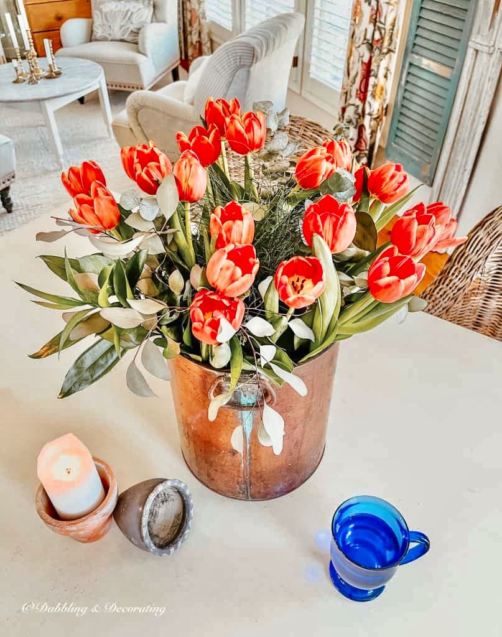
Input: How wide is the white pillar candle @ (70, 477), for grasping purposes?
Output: about 63 mm
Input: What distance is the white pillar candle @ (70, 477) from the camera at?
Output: about 904 mm
